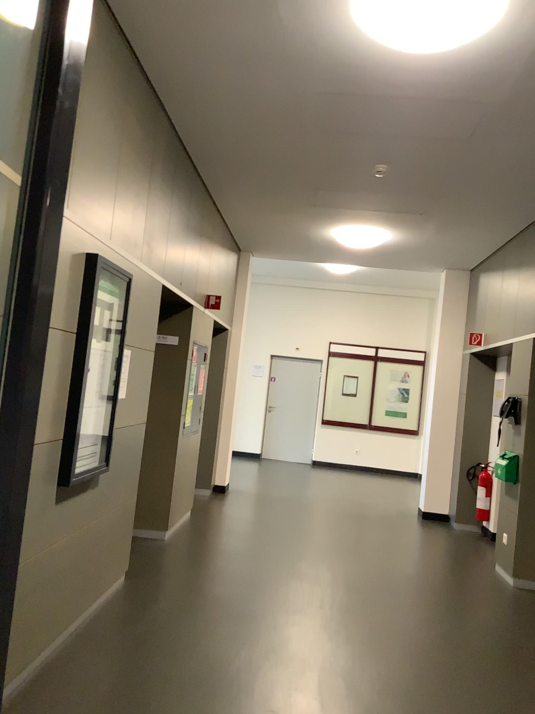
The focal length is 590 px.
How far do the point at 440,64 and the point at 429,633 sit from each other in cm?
325

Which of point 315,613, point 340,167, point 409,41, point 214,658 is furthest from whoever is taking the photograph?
point 340,167

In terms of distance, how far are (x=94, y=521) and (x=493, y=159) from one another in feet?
11.1

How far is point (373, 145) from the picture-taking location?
3.91 metres

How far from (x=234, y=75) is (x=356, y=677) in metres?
3.25

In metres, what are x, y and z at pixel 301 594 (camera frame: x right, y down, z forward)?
(0.22, 1.66, 4.14)

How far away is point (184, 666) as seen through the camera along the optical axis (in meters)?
2.94

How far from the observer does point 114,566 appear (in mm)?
3703

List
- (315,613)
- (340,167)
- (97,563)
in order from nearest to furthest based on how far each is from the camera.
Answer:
(97,563) < (315,613) < (340,167)

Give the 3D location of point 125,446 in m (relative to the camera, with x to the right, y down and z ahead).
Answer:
(-0.90, 0.57, 3.72)

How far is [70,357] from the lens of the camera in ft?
9.09

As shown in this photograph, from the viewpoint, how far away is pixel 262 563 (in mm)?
4723

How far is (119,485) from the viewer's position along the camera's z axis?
145 inches

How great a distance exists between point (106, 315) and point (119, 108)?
1067 mm

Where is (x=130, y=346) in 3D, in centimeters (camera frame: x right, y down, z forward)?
(-84, -6, 364)

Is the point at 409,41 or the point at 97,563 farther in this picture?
the point at 97,563

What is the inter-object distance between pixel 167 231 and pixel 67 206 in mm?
1599

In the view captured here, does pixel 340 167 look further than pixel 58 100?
Yes

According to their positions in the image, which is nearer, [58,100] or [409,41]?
[58,100]

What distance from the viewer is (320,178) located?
4617mm

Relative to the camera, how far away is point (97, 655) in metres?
2.97

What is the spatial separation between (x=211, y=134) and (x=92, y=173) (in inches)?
57.0

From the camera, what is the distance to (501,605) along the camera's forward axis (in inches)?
173
